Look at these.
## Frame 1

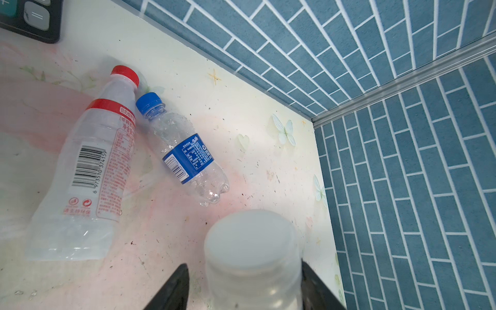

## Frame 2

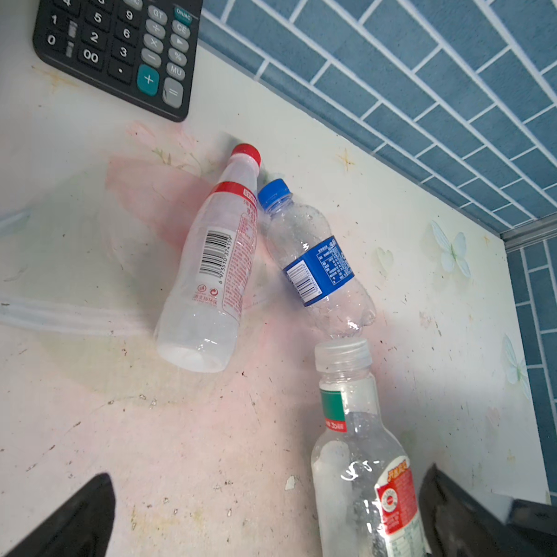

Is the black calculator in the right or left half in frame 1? left
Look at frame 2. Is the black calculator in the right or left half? left
